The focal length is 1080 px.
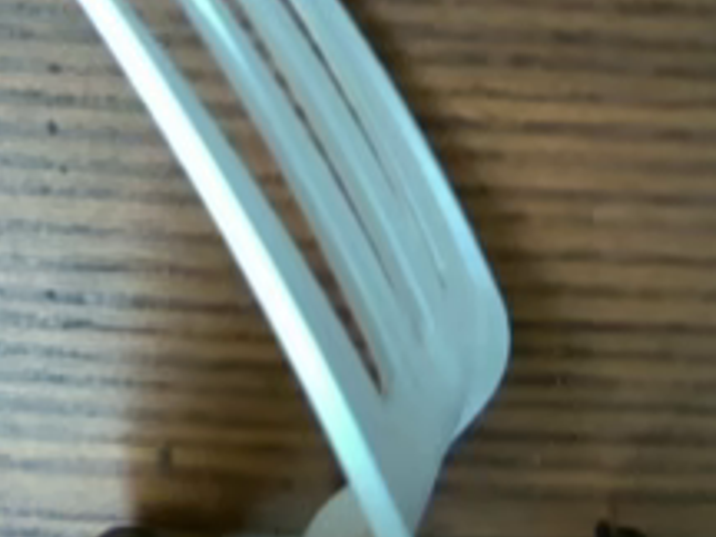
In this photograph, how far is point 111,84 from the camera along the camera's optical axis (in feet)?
0.260

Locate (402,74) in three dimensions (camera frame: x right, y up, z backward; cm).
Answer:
(0.3, 1.4, -7.8)

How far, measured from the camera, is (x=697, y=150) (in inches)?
3.15

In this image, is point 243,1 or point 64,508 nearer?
point 243,1

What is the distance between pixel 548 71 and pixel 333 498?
4.3 centimetres

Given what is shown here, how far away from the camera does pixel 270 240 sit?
0.082 m

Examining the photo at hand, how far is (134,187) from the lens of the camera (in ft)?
0.274

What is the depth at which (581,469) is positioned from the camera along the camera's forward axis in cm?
9.5

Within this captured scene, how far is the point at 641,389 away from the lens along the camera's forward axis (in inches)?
3.58

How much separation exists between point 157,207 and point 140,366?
15 millimetres

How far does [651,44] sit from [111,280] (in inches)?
1.81

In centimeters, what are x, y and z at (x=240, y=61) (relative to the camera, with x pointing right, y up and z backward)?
(-0.8, 1.5, -7.7)

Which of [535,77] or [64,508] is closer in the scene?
[535,77]

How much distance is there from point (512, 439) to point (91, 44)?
0.157ft

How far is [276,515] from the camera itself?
0.326ft

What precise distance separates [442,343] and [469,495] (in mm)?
19

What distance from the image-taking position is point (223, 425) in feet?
0.311

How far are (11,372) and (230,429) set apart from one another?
0.063ft

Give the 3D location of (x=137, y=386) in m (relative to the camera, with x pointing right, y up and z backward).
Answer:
(-0.019, -0.010, -0.093)

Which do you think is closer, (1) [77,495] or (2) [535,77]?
(2) [535,77]

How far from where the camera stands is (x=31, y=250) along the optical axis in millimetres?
87
